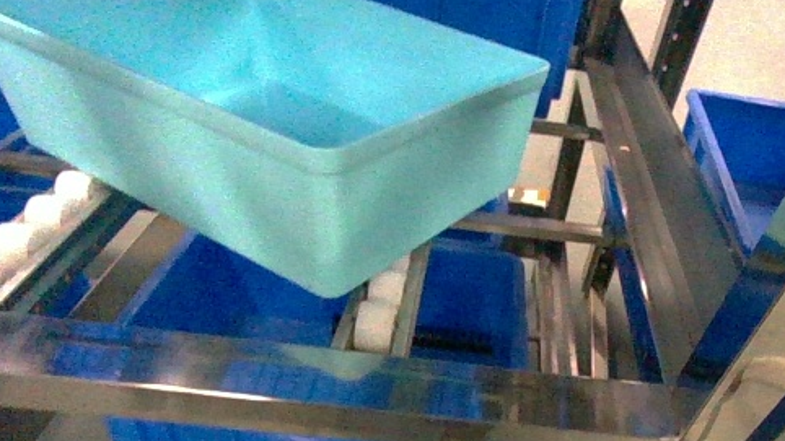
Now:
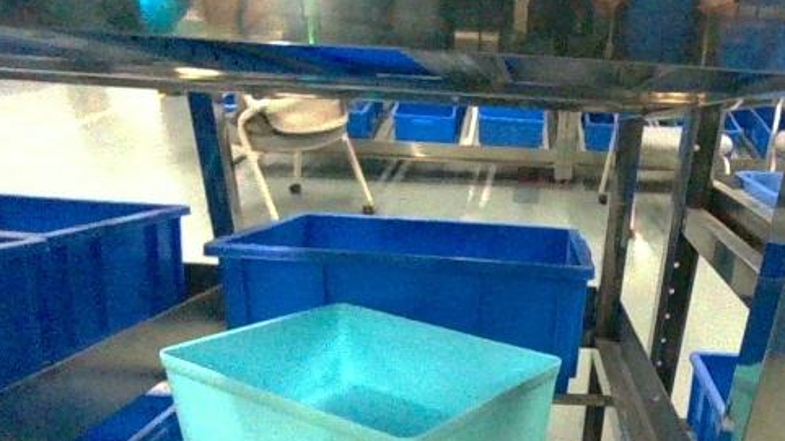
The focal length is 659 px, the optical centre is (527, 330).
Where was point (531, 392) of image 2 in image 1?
[505, 106]
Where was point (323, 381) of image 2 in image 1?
[228, 73]
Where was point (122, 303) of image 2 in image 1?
out of view
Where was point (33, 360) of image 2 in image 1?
out of view
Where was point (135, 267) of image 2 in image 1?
out of view
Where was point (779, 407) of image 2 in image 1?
out of view
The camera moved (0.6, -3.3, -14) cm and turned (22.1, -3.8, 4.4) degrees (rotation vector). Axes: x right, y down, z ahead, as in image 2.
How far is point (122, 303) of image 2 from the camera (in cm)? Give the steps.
In image 1: out of view, so can't triangulate
Depth by eye ≈ 100.0 cm
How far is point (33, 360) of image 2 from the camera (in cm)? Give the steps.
In image 1: out of view, so can't triangulate
Depth by eye ≈ 79.5 cm
